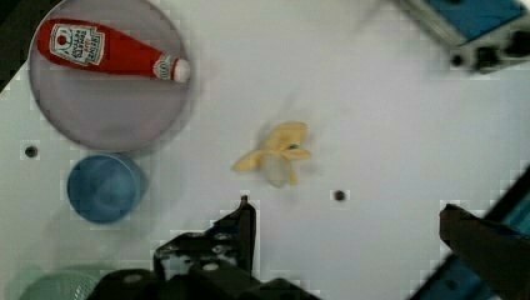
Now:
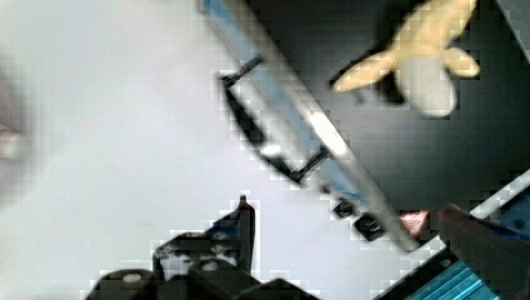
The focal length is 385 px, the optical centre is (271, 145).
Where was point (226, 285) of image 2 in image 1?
on the gripper
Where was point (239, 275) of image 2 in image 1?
on the gripper
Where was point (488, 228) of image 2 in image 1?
on the gripper
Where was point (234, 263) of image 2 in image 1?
on the gripper
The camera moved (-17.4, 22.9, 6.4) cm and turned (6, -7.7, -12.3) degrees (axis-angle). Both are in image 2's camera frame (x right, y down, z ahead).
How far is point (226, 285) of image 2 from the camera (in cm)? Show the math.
Match in image 1: it moves with the camera, so can't triangulate
Depth ≈ 9.4 cm
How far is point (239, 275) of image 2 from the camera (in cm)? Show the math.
Match in image 1: it moves with the camera, so can't triangulate
Depth ≈ 9.9 cm
